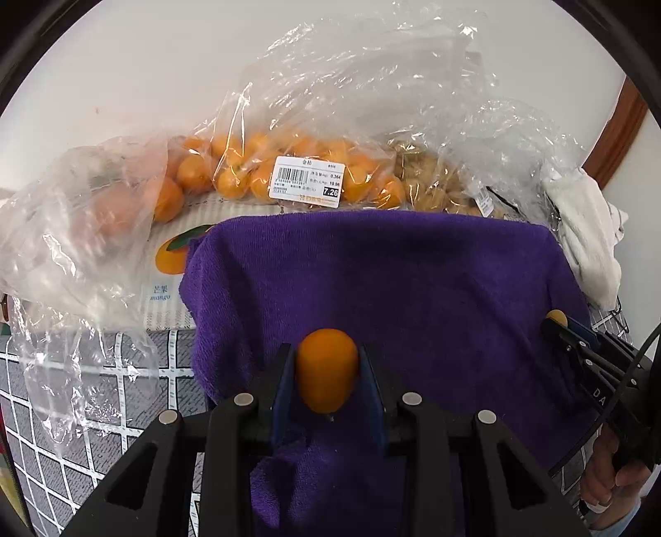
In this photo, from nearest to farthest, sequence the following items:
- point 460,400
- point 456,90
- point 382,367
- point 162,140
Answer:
point 382,367 < point 460,400 < point 162,140 < point 456,90

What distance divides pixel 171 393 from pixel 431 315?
177 millimetres

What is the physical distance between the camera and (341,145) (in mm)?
204

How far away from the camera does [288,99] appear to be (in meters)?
0.17

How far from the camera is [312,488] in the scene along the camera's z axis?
10.6 centimetres

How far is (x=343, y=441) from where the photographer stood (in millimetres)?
121

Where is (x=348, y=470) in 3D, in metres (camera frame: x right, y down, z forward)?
(0.012, 0.101, 0.113)

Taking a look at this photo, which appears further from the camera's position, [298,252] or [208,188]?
[208,188]

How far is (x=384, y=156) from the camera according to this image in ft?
0.71

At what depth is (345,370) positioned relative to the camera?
106mm

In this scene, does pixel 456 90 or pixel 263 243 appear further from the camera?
pixel 456 90

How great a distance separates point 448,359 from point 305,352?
0.340 feet

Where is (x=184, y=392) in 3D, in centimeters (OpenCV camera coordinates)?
(-8.3, 6.2, 12.1)

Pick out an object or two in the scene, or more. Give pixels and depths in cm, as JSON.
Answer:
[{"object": "orange kumquat", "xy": [327, 372], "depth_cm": 10.4}, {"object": "mango box", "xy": [165, 285], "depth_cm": 15.5}, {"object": "purple towel", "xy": [393, 281], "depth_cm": 17.3}]

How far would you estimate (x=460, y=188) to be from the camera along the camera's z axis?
0.20 meters

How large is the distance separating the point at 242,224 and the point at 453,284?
0.16 meters

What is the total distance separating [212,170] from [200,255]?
0.349 ft

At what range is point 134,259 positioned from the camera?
0.13 m
